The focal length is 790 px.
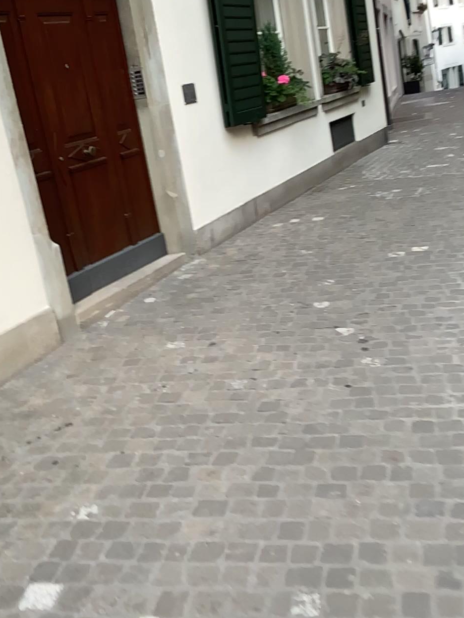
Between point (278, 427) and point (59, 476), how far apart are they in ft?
2.83

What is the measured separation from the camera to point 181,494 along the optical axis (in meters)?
2.80

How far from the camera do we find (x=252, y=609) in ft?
7.23

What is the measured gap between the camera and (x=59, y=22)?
4.82m

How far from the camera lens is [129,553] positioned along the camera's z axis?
2.52 m

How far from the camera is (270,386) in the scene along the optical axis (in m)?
3.58

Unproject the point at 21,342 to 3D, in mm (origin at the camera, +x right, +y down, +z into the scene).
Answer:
(-1114, 174, 4248)

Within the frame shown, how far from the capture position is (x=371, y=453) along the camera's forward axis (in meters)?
2.89

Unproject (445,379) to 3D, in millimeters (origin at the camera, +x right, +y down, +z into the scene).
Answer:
(916, 301, 3400)

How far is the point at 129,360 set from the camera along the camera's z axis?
13.6 feet

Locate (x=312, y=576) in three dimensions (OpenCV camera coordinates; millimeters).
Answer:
(227, 758, 2297)

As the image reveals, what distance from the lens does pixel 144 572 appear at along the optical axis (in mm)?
2427

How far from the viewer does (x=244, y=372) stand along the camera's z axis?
3.79 metres
